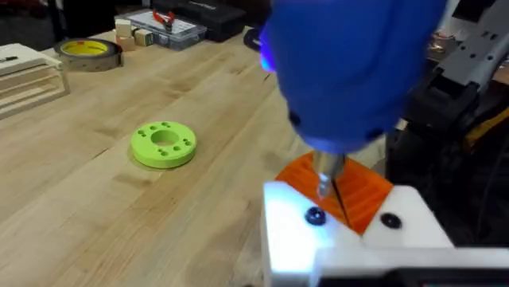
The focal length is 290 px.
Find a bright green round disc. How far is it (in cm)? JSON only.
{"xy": [163, 140], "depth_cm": 42.2}
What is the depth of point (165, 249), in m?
0.30
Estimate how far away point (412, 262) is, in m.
0.09
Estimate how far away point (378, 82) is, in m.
0.07
